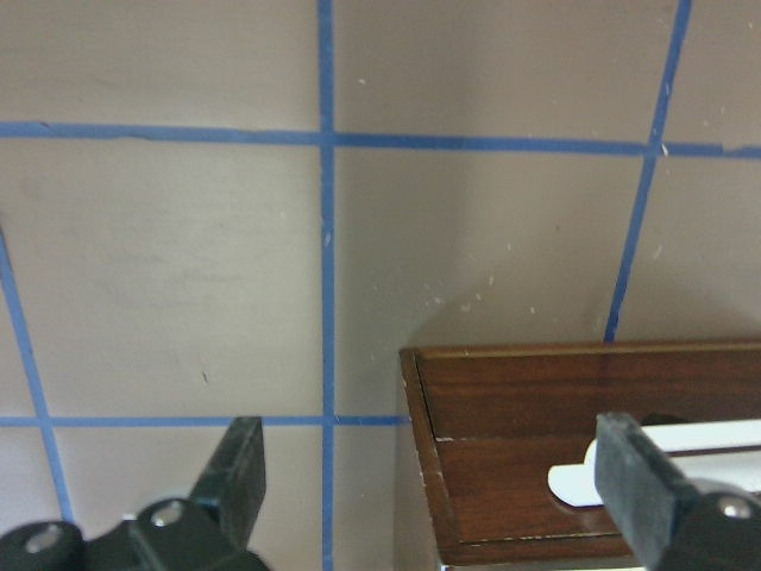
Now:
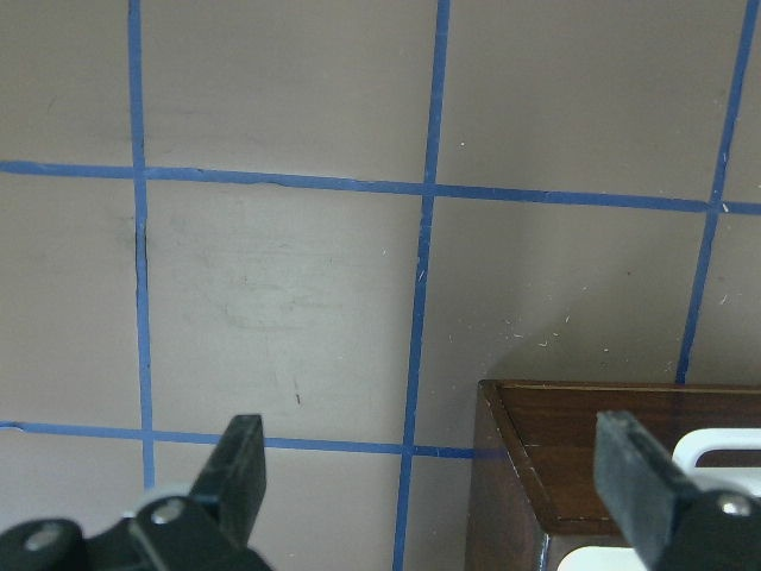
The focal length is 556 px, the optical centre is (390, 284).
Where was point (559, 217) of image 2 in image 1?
[480, 167]
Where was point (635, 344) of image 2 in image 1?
[566, 301]
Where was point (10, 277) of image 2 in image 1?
out of view
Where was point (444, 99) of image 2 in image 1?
[336, 29]
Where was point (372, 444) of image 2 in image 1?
[289, 417]
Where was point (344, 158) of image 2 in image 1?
[222, 107]
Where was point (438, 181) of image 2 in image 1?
[337, 128]
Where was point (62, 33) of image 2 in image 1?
out of view
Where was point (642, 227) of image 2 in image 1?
[574, 175]
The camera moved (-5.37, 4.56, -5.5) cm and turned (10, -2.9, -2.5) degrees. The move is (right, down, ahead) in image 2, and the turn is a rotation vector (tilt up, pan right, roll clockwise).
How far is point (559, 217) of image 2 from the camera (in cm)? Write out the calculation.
In image 1: (480, 167)
Lens distortion: small
Without the rotation = (480, 167) rotated by (-10, 2.9, 2.5) degrees = (510, 270)
Shift in y = 270 - 217 = 53 px
Pixels from centre = 270 - 284 = -14 px
Depth = (focal length * move down - pixels from centre * move ahead) / shift = (556 * 4.56 - (-14) * (-5.5)) / 53 = (2535.36 - 77) / 53 = 2458.36 / 53 = 46.4 cm
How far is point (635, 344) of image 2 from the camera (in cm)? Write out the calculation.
In image 1: (566, 301)
Lens distortion: small
Without the rotation = (566, 301) rotated by (-10, 2.9, 2.5) degrees = (599, 410)
Shift in y = 410 - 344 = 66 px
Pixels from centre = 410 - 284 = 126 px
Depth = (focal length * move down - pixels from centre * move ahead) / shift = (556 * 4.56 - 126 * (-5.5)) / 66 = (2535.36 - (-693)) / 66 = 3228.36 / 66 = 48.9 cm
